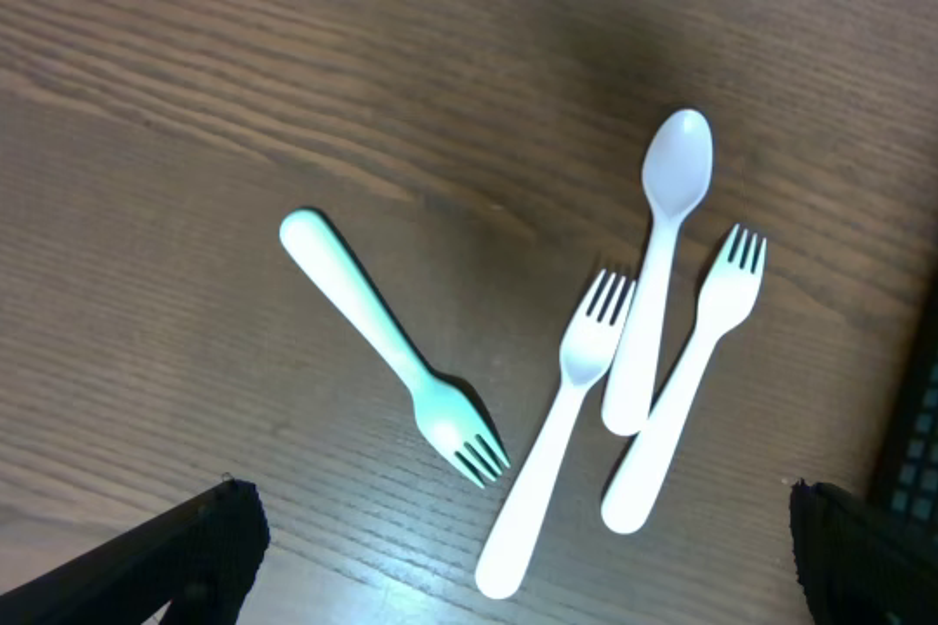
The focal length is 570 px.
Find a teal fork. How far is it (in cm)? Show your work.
Pixel: (379, 339)
Edge pixels: (286, 217), (494, 478)
Size in pixels = √((494 − 286)² + (478 − 217)²) = 334 px
Actual size ≈ 15.8 cm
Depth = focal length × actual size / size in pixels = 570 × 15.8 / 334 = 27.0 cm
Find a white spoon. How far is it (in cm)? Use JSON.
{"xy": [659, 261], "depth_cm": 27.5}
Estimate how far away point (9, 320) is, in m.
0.265
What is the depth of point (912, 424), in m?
0.261
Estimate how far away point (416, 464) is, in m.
0.266
